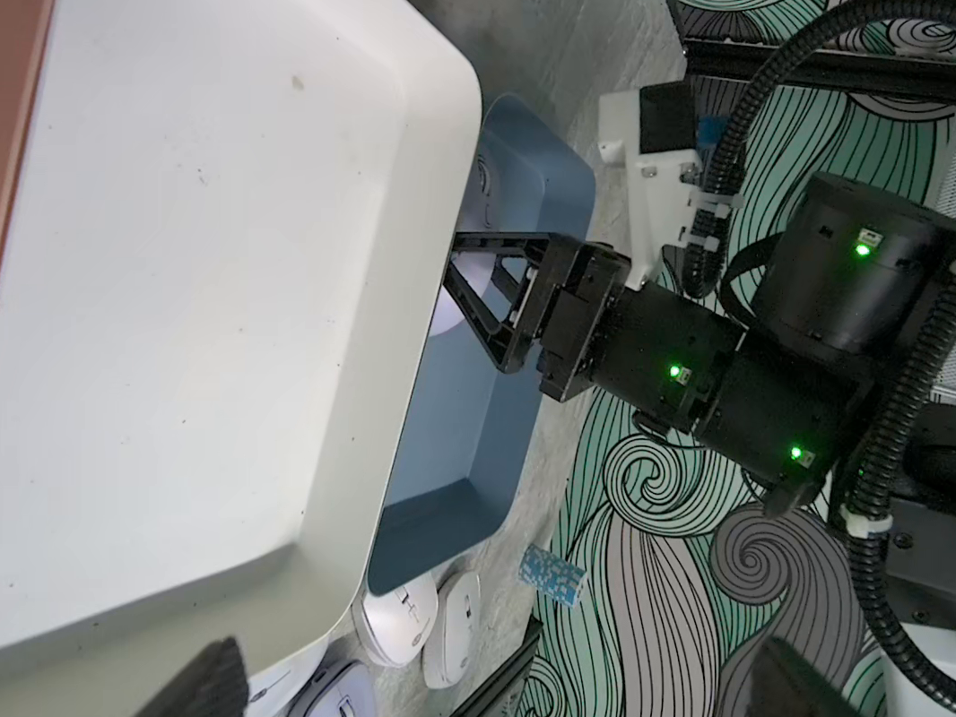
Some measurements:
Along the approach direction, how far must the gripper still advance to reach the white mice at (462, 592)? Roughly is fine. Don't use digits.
twenty-nine centimetres
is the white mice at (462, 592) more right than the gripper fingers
no
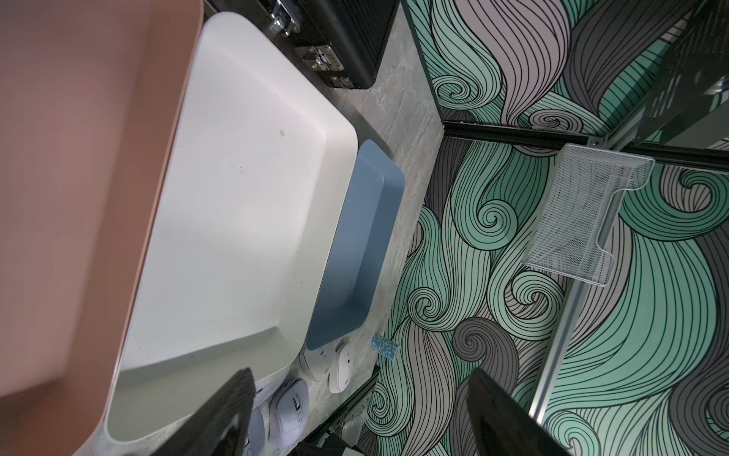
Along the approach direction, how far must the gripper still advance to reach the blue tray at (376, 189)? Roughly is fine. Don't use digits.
thirty-eight centimetres
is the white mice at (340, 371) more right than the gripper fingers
no
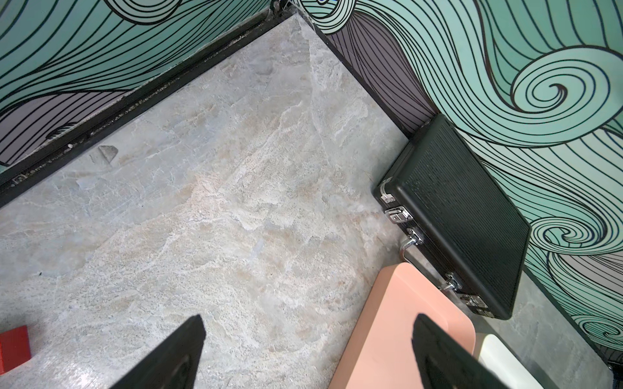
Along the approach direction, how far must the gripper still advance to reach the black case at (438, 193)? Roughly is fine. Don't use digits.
twenty-six centimetres
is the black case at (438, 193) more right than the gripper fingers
yes
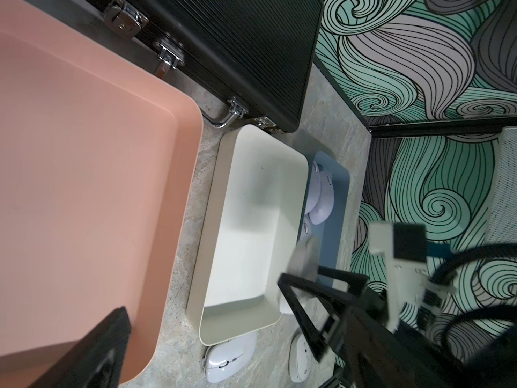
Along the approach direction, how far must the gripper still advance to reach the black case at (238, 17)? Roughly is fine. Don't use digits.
twenty-four centimetres
